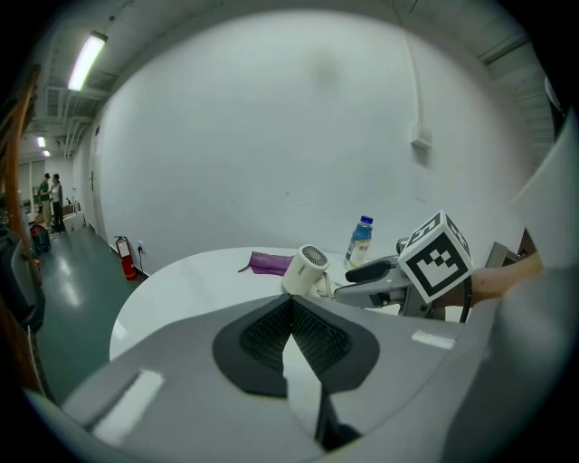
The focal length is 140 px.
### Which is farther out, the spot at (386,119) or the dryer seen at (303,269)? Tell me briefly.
The spot at (386,119), by depth.

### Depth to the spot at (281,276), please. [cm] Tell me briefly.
Approximately 39.3 cm.

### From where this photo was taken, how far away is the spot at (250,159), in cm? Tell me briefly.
Around 54.5 cm.

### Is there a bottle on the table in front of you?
Yes, there is.

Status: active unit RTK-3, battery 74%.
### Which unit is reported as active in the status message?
RTK-3

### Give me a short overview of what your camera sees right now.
I see a white table against a plain white wall, with a few items on it, including a bottle with a blue cap, a purple cloth-like item and a white hair dryer. On the right, an arm reaches in beside a gripper device carrying a cube with black-and-white markers. On the left, a corridor with a green floor leads back to people standing in the distance.

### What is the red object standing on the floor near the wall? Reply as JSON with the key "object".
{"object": "fire extinguisher"}

